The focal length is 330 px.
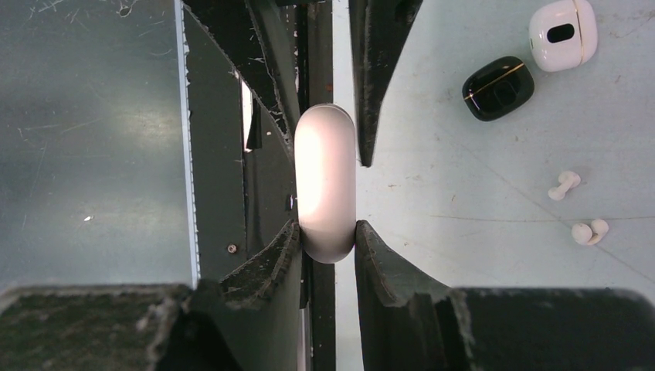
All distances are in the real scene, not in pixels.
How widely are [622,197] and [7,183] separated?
66.8cm

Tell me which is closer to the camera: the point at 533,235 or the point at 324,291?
the point at 533,235

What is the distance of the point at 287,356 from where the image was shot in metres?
0.086

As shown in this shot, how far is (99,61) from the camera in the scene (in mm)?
363

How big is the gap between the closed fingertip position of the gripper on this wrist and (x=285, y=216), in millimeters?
201

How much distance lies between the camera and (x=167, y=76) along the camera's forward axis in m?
0.349

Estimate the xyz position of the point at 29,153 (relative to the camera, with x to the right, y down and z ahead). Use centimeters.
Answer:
(-36.4, -3.9, 39.7)

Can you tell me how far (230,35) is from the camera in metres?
0.104

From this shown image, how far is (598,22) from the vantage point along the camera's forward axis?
0.273 m

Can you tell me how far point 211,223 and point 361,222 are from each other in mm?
267

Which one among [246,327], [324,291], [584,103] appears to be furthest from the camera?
[324,291]

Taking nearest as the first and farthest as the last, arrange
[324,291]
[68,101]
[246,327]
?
[246,327] < [324,291] < [68,101]

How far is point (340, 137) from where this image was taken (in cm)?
12.3

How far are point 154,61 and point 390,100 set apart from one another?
251 millimetres

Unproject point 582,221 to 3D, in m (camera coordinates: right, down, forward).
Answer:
(0.226, 0.032, 0.295)

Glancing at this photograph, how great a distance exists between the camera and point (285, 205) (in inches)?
13.52

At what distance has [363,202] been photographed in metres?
0.330

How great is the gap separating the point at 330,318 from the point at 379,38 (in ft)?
1.025

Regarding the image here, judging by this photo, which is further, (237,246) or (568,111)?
(237,246)

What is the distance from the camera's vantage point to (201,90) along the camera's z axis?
34.2 centimetres

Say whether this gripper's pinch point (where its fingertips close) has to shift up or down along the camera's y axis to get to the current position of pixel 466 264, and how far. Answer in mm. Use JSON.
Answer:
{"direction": "down", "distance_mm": 58}

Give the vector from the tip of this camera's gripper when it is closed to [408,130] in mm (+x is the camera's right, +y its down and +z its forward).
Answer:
(74, -70, 164)

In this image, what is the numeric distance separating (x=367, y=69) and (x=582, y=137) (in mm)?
267

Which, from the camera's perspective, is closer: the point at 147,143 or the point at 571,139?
the point at 571,139

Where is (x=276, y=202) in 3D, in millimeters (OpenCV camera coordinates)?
(-56, 17, 344)

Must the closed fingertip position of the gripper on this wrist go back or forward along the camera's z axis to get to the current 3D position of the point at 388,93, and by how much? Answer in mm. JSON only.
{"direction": "forward", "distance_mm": 163}

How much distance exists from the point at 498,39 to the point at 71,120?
0.459 meters
